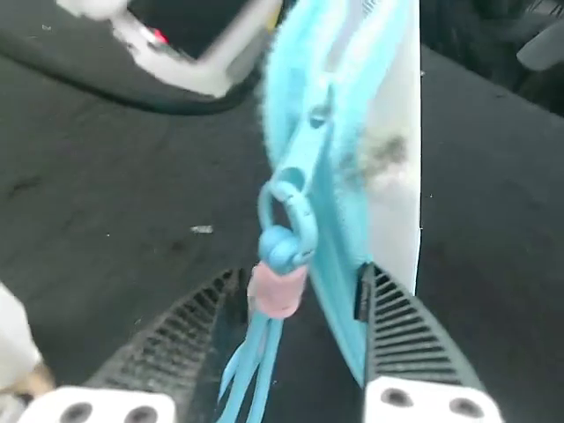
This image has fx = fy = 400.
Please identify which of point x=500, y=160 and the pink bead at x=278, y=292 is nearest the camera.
The pink bead at x=278, y=292

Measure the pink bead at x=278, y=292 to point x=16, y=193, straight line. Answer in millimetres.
268 millimetres

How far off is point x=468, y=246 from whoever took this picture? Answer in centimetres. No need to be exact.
29 centimetres

